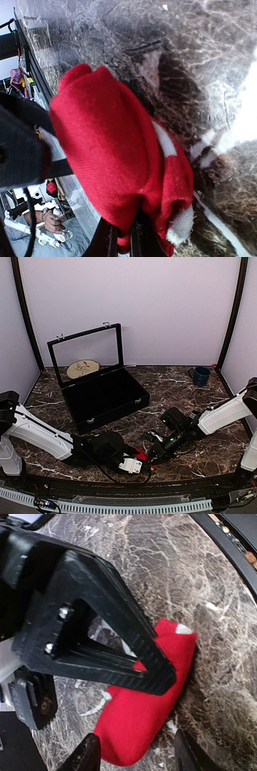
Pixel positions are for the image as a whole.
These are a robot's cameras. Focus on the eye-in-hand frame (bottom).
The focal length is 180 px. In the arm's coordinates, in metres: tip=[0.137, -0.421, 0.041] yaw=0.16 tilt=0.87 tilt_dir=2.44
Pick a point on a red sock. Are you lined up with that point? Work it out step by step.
Red sock: pixel (140, 715)
Where the gripper would land if lowered straight down: (151, 734)
Error right in the picture ~ -0.004 m
Error up in the picture ~ 0.014 m
Picture right, in the arm's axes = (cos(yaw), sin(yaw)) = (cos(0.16), sin(0.16)) = (0.987, 0.159)
Picture up, in the arm's axes = (-sin(yaw), cos(yaw)) = (-0.159, 0.987)
Move = error right * picture right + error up * picture up = -0.004 * (0.987, 0.159) + 0.014 * (-0.159, 0.987) = (-0.006, 0.013) m
Target = tip + move = (0.137, -0.421) + (-0.006, 0.013) = (0.131, -0.408) m
Length of the move = sqrt((-0.006)**2 + 0.013**2) = 0.014 m
Lined up (within 0.02 m)? 0.014 < 0.02, so yes
